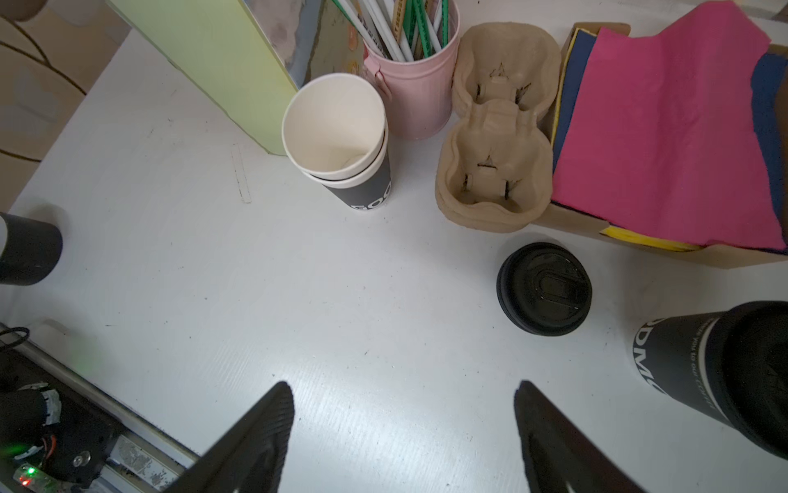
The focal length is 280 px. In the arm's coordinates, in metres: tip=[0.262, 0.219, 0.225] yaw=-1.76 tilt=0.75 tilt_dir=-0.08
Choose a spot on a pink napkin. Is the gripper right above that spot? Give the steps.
Pink napkin: at (660, 167)
Going straight down, the gripper lands at: (419, 353)
Error right in the picture ~ 0.245 m
Error up in the picture ~ 0.168 m
Picture right, in the arm's axes = (cos(yaw), sin(yaw)) = (cos(-1.76), sin(-1.76)) = (-0.188, -0.982)
Picture up, in the arm's axes = (-sin(yaw), cos(yaw)) = (0.982, -0.188)
Move = error right * picture right + error up * picture up = 0.245 * (-0.188, -0.982) + 0.168 * (0.982, -0.188) = (0.119, -0.272) m
New position = tip + move = (0.262, 0.219) + (0.119, -0.272) = (0.381, -0.053) m
Distance to move = sqrt(0.119**2 + (-0.272)**2) = 0.297 m
Lined up (within 0.02 m)? 0.297 >= 0.02, so no
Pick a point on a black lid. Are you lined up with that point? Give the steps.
Black lid: at (543, 278)
Going straight down, the gripper lands at: (419, 353)
Error right in the picture ~ 0.127 m
Error up in the picture ~ 0.069 m
Picture right, in the arm's axes = (cos(yaw), sin(yaw)) = (cos(-1.76), sin(-1.76)) = (-0.188, -0.982)
Picture up, in the arm's axes = (-sin(yaw), cos(yaw)) = (0.982, -0.188)
Move = error right * picture right + error up * picture up = 0.127 * (-0.188, -0.982) + 0.069 * (0.982, -0.188) = (0.044, -0.138) m
New position = tip + move = (0.262, 0.219) + (0.044, -0.138) = (0.306, 0.081) m
Distance to move = sqrt(0.044**2 + (-0.138)**2) = 0.145 m
Lined up (within 0.02 m)? 0.145 >= 0.02, so no
